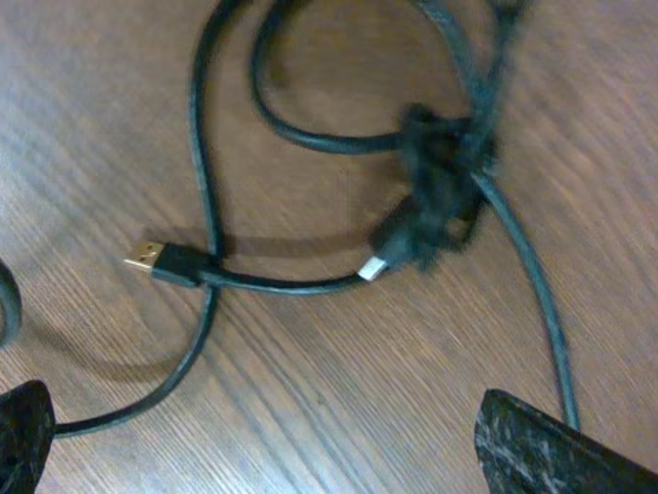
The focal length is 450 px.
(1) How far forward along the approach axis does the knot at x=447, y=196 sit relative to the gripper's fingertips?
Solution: Around 10.0 cm to go.
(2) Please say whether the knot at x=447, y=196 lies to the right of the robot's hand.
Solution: yep
